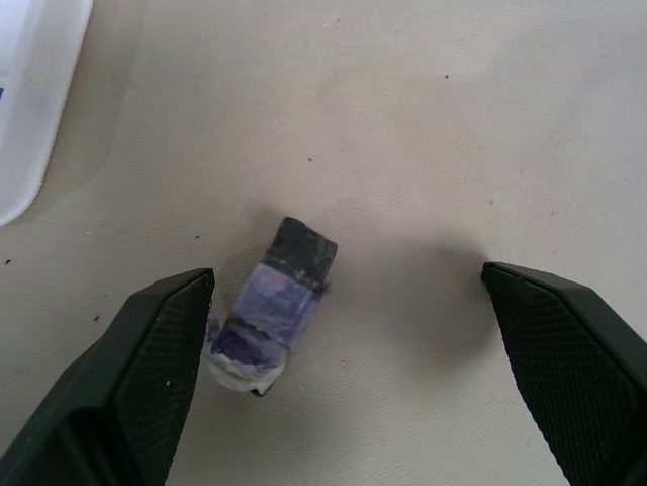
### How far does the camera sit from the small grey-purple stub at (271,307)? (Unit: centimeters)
8.7

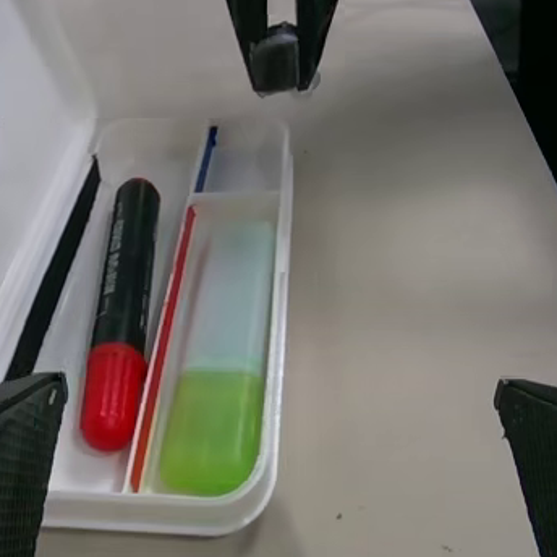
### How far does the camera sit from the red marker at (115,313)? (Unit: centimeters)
21.2

